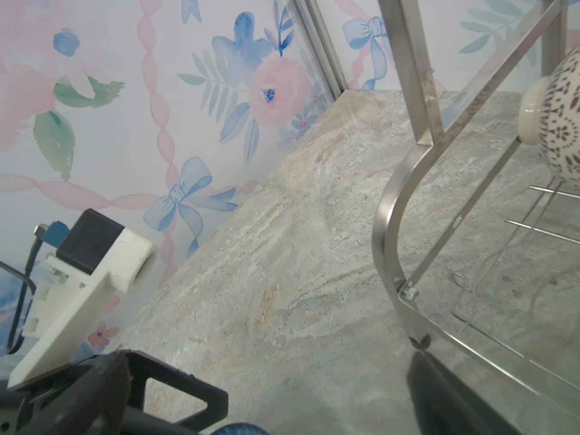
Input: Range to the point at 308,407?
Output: 27.8cm
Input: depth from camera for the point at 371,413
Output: 25.3cm
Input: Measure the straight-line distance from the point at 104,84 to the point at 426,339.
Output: 48.6cm
